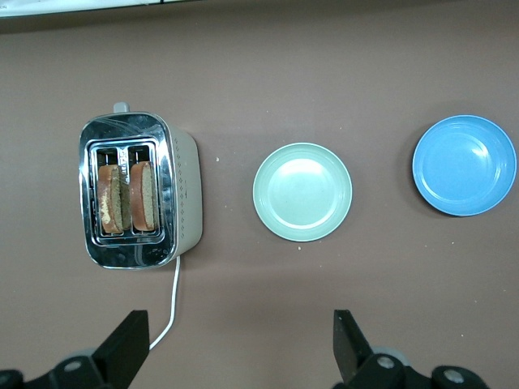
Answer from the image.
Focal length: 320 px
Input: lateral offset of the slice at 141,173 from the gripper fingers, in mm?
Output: 166 mm to the left
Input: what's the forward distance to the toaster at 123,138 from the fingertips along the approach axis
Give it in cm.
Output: 33.4 cm
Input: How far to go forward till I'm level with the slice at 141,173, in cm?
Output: 29.9 cm
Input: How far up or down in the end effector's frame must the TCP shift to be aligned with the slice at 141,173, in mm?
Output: 72 mm up
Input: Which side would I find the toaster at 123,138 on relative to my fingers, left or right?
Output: left
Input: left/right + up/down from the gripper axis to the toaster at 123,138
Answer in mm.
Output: 206 mm to the left; 127 mm up
